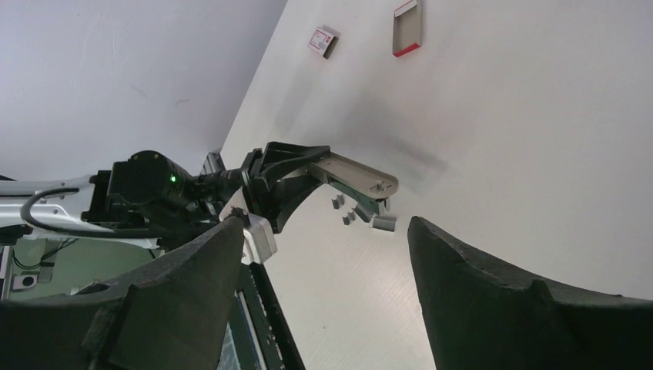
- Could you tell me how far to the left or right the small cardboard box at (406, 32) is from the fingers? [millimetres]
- That's 105 millimetres to the right.
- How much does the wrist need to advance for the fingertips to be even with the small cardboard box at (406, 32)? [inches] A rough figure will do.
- It's 13 inches.
